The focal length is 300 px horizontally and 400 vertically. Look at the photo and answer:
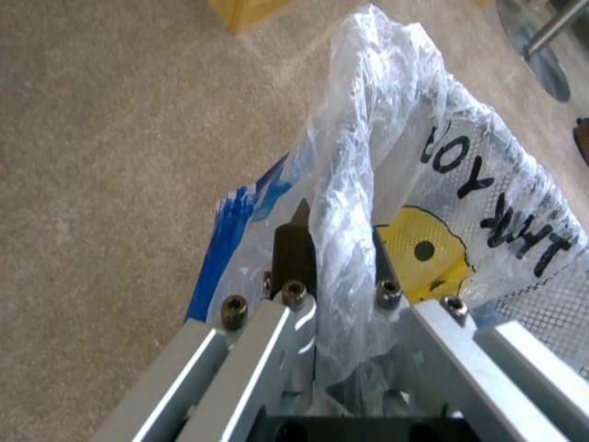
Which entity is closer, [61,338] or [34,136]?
[61,338]

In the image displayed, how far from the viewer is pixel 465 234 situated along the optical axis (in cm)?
22.1

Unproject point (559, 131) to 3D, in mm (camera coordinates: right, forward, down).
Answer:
(1222, 1370, -302)

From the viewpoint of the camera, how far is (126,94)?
1.547 feet

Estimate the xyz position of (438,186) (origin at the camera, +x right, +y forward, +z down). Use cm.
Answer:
(10.2, 21.1, -1.7)

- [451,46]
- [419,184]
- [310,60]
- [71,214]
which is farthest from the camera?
[451,46]

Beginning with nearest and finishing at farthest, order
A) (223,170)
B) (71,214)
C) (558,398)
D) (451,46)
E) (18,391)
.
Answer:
1. (558,398)
2. (18,391)
3. (71,214)
4. (223,170)
5. (451,46)

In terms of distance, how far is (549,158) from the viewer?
47.21 inches

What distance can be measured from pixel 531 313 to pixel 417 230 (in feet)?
0.287

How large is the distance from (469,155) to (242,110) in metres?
0.440

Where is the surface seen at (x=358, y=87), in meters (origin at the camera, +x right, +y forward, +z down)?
(0.024, 0.111, -0.036)

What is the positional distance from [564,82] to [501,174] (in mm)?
2042

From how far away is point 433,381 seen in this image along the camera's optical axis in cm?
7.7

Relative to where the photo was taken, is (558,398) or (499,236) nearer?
(558,398)

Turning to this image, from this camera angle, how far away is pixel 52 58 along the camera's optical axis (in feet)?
1.446

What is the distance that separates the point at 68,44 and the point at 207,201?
0.905 feet

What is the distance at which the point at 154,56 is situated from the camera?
0.516m

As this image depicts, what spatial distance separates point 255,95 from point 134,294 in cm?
35.0

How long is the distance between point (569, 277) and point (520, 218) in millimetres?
41

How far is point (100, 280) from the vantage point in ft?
1.230

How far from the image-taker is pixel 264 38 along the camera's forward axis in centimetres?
65.3

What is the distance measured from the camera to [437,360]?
75mm
